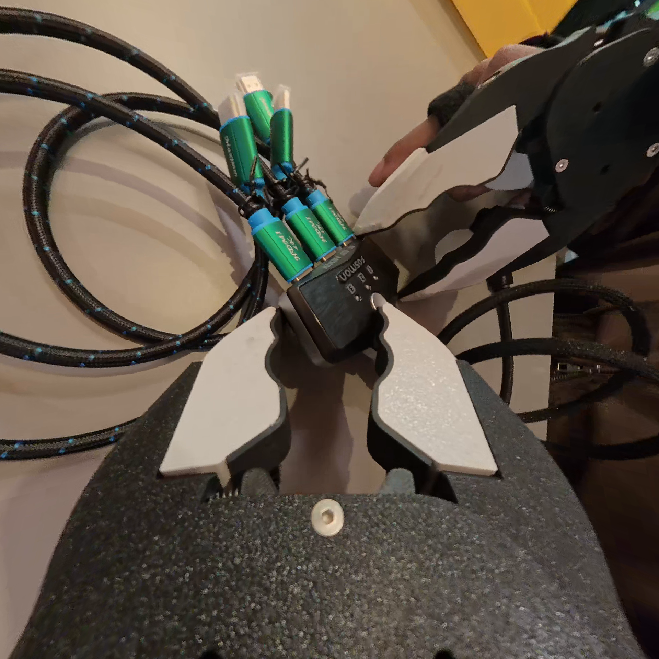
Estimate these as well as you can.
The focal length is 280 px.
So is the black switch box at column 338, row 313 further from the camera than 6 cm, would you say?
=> yes
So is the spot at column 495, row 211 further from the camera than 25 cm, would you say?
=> no
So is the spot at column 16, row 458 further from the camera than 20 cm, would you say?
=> no
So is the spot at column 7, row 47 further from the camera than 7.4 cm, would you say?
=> yes
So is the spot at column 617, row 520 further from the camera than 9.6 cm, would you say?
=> yes
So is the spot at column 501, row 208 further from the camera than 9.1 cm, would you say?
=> yes
